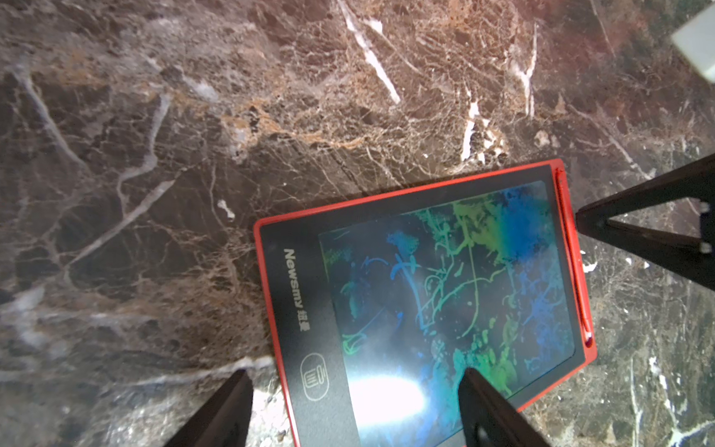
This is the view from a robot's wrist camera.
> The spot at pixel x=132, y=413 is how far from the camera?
10.4 cm
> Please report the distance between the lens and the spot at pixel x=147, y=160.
11.1 cm
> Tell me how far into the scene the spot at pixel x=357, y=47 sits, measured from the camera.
15.2 cm
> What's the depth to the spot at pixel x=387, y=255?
14.7 cm
